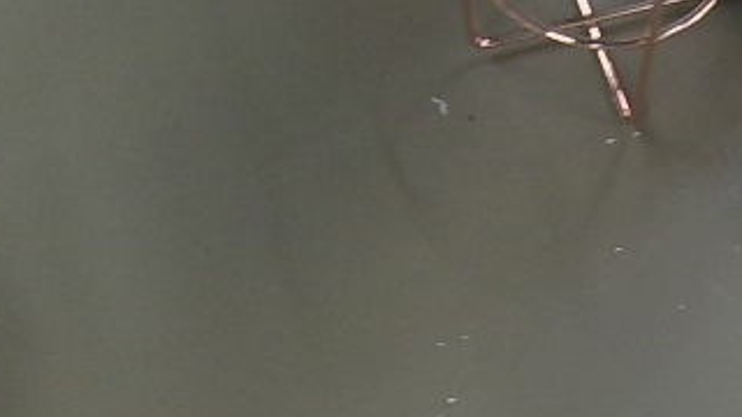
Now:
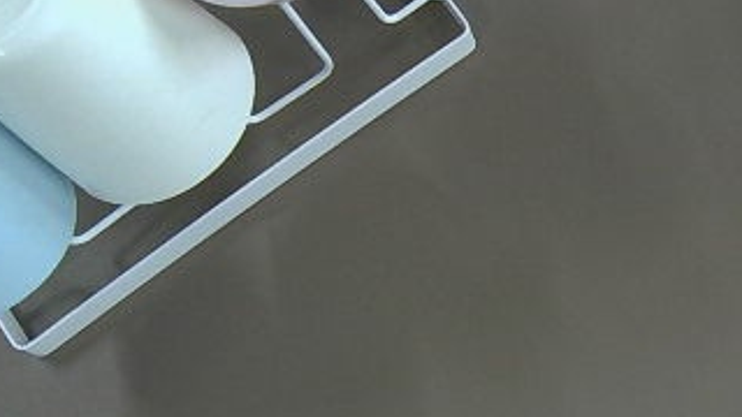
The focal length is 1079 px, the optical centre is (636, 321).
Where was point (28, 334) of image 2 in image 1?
out of view
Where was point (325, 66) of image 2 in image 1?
out of view
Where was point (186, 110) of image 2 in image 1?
out of view
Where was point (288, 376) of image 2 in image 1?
out of view
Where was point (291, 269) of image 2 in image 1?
out of view
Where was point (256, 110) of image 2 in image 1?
out of view
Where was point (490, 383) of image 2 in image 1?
out of view
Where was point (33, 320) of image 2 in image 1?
out of view
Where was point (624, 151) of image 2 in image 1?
out of view
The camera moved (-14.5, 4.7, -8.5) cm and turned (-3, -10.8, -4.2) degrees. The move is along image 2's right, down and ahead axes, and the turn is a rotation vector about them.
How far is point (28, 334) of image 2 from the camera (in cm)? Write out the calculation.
Match in image 1: out of view, so can't triangulate
Depth by eye: about 45.5 cm
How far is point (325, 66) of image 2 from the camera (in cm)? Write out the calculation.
Match in image 1: out of view, so can't triangulate
Depth by eye: about 46.5 cm
